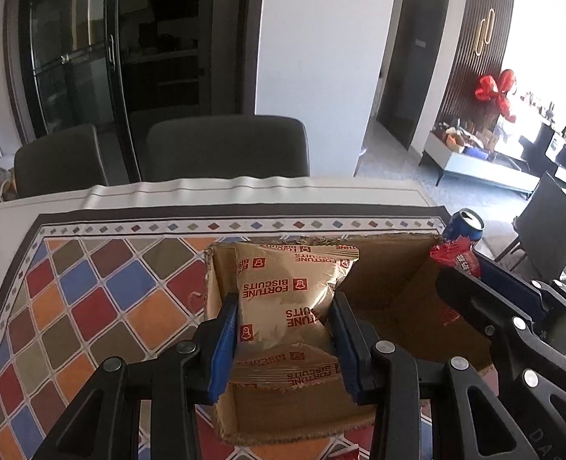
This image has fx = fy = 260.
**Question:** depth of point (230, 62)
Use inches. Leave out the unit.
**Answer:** 43.1

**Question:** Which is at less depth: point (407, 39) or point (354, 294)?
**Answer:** point (354, 294)

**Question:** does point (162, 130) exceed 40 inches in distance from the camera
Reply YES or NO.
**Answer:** NO

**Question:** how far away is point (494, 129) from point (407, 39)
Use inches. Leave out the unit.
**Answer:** 60.3

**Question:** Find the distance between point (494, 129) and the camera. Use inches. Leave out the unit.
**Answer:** 71.3

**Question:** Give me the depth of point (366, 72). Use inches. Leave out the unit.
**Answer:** 41.2

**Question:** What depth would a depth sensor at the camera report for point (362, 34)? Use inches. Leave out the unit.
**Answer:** 35.4

